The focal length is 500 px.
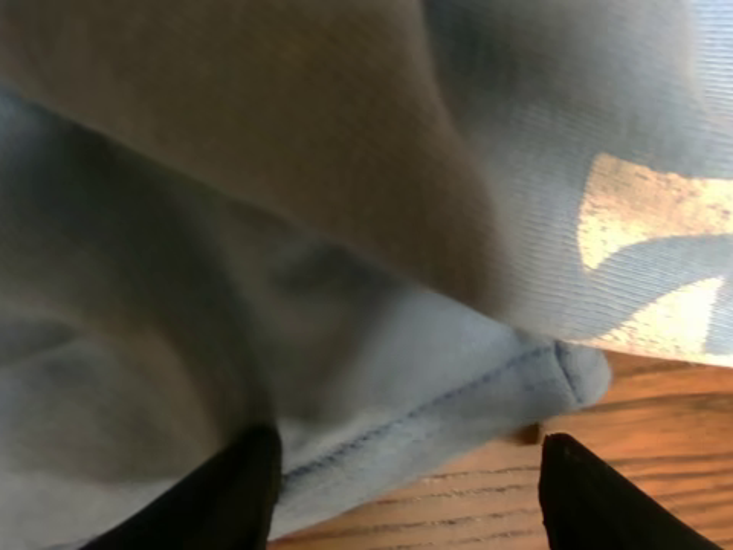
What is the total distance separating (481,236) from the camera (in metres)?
0.08

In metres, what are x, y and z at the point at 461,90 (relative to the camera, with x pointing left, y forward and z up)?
(-0.015, 0.079, 0.030)

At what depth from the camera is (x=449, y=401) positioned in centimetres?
9.7

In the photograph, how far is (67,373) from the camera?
96 millimetres

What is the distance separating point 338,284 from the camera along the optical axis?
90 millimetres

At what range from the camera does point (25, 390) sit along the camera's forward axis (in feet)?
0.32

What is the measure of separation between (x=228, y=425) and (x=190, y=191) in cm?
4.4

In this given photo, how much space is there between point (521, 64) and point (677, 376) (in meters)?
0.07

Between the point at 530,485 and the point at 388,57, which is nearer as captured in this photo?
the point at 388,57

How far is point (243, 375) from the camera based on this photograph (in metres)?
0.10

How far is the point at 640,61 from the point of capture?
0.08 meters

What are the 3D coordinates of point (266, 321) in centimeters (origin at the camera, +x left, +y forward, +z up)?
(1.8, 9.2, -0.8)

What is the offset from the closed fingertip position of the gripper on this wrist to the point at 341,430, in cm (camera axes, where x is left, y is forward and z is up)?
(1.3, 0.2, 0.4)

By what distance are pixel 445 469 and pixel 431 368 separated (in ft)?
0.08

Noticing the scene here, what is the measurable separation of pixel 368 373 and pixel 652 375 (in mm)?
57

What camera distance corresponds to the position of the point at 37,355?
0.10 metres

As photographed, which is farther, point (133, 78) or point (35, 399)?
point (35, 399)

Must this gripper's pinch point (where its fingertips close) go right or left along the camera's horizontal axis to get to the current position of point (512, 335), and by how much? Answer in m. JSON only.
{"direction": "right", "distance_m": 0.020}

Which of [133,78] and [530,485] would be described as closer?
[133,78]

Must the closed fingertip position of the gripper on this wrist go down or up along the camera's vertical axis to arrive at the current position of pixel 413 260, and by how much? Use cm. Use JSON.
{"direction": "up", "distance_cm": 3.6}

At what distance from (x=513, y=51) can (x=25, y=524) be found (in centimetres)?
12.7

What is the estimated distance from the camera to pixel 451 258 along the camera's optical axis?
0.08 meters

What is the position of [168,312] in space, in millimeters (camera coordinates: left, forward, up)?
(35, 92, -7)

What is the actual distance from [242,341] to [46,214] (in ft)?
0.13

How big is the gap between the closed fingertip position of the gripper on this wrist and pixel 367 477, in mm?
12
